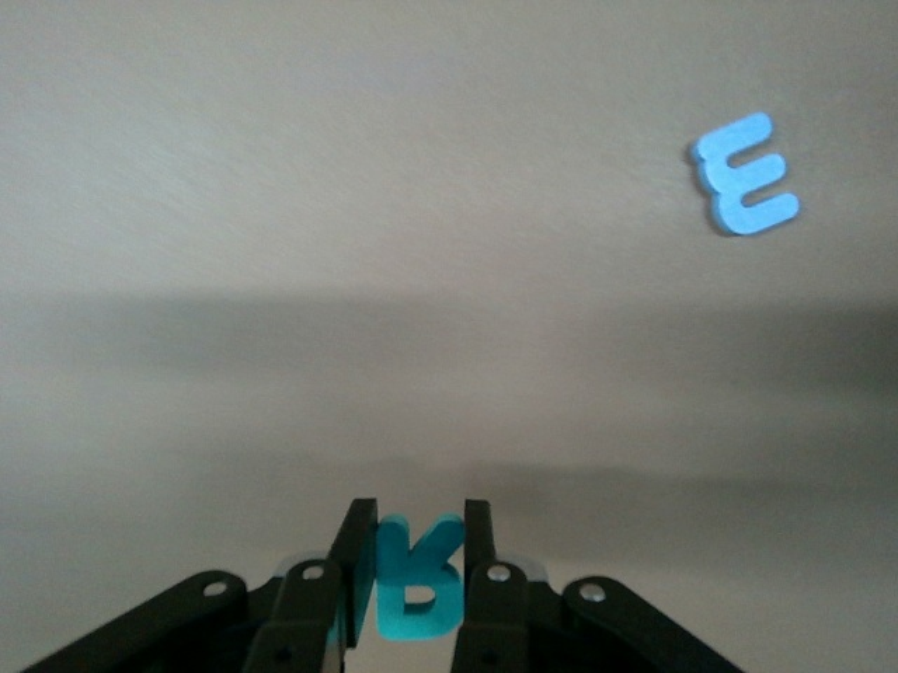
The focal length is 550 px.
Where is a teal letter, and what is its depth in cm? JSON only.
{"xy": [414, 576], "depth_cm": 14.6}
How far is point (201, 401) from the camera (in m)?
0.216
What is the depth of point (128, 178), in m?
0.204
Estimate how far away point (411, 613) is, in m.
0.148
